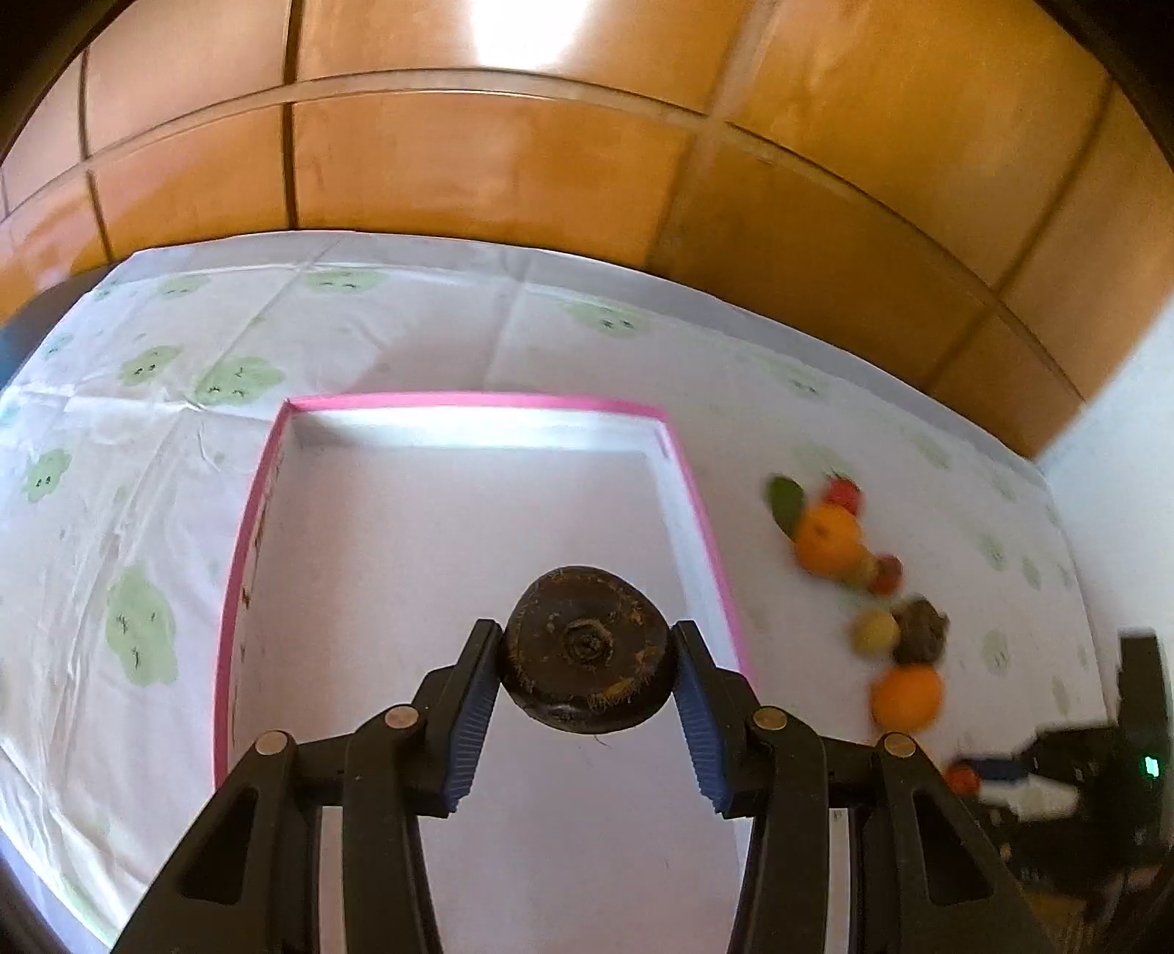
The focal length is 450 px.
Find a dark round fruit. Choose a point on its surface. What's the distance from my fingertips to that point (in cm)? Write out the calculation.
Where the fingertips would meet: at (581, 629), depth: about 13.1 cm
Dark round fruit: at (588, 654), depth: about 9.6 cm
Ahead = object depth - fingertip depth = 9.6 - 13.1 = -3.5 cm
Right of the fingertips: about 0.2 cm
Down from the fingertips: about -0.3 cm
Straight-line distance = sqrt(ahead^2 + right^2 + down^2) = sqrt((-3.5)^2 + 0.2^2 + (-0.3)^2) = 3.5 cm
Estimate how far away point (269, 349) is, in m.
0.225
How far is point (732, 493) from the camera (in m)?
0.248
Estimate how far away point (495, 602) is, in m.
0.177
